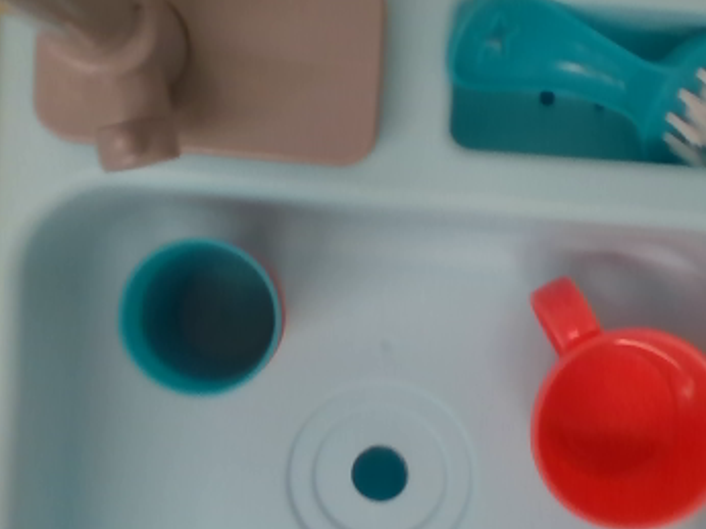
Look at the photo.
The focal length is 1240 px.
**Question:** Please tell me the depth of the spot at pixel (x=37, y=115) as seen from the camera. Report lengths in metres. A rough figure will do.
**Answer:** That's 0.31 m.

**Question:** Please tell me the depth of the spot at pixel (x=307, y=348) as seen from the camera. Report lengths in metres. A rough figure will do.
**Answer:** That's 0.39 m.

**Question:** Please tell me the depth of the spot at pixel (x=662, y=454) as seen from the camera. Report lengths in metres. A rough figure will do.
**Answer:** That's 0.38 m.

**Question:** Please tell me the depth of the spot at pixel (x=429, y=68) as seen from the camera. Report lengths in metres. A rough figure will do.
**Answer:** That's 0.32 m.

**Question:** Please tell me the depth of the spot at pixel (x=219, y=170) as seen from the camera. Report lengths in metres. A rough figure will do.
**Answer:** That's 0.32 m.

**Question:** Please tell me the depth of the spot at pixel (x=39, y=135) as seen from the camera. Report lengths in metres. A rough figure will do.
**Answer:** That's 0.33 m.

